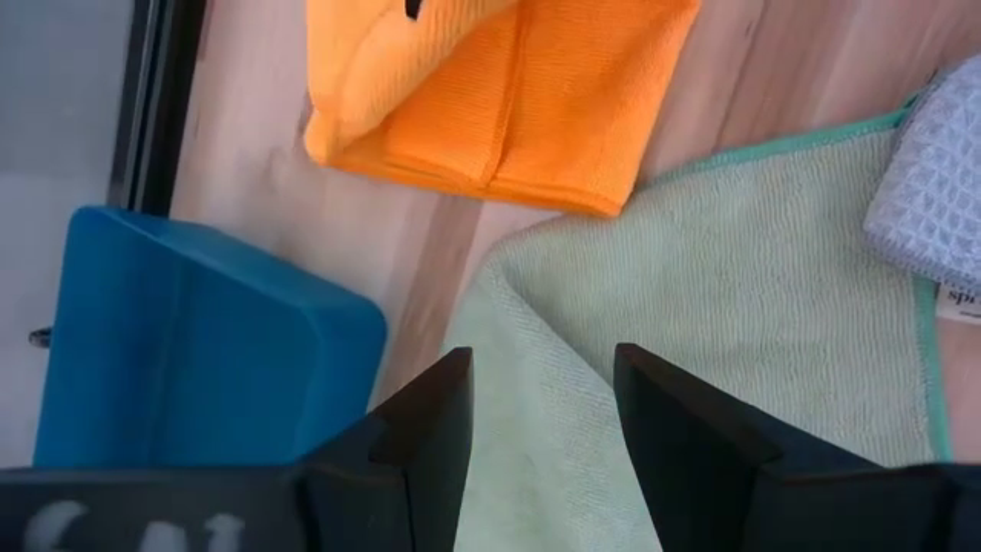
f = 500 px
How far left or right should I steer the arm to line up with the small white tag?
17 cm to the right

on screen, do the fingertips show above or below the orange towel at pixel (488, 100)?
Below

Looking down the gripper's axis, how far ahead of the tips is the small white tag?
8 cm

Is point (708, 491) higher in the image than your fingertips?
Nope

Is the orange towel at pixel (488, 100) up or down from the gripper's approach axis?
Up

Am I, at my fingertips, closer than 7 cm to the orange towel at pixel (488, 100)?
Nope

